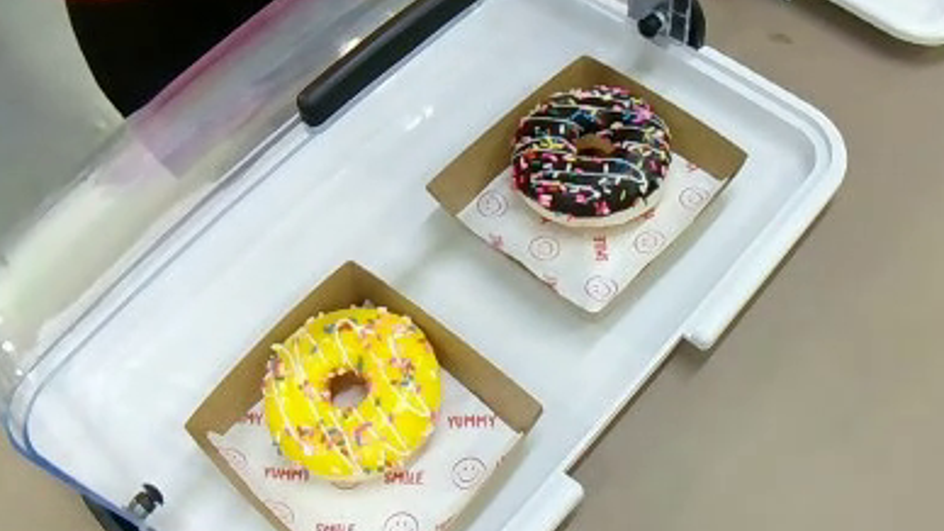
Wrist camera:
The width across the dark sprinkled donut seen at column 590, row 152 works out to 91 millimeters.
From the lens, the yellow donut seen at column 373, row 349 is about 443 millimeters away.
For the yellow donut seen at column 373, row 349, the width is 92 millimeters.
The camera depth at the dark sprinkled donut seen at column 590, row 152 is 497 millimeters.
